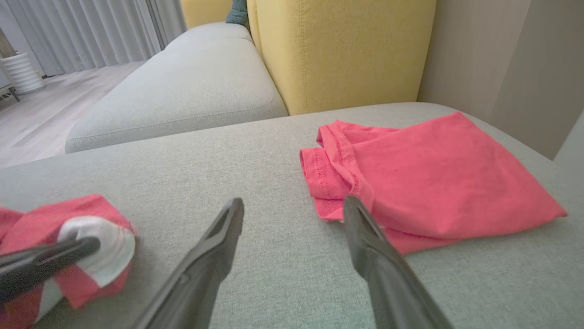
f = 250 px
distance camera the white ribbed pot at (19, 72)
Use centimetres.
248.4
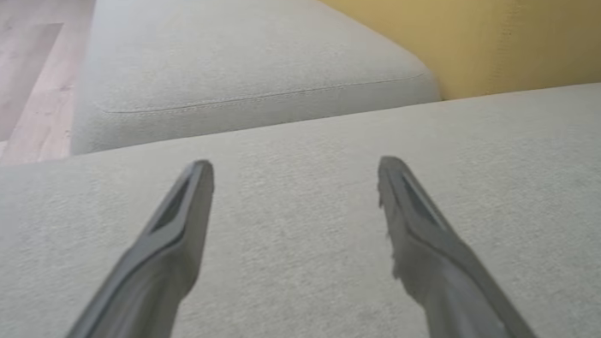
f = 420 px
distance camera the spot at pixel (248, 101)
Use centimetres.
56.7
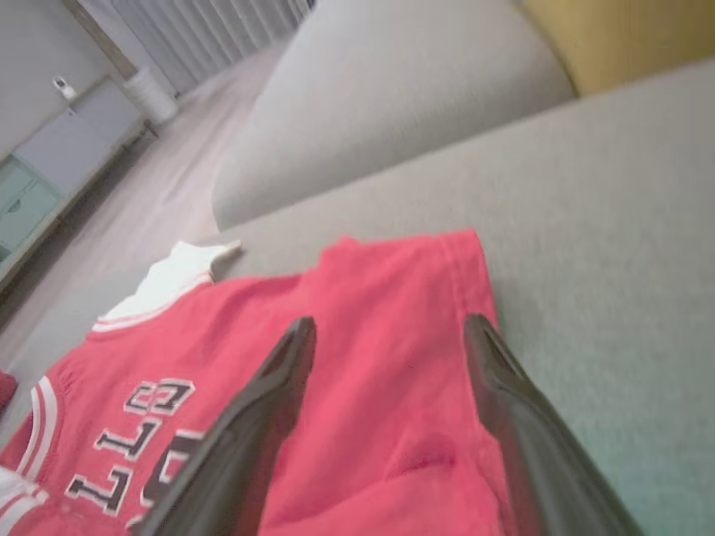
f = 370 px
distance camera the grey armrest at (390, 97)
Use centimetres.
50.8
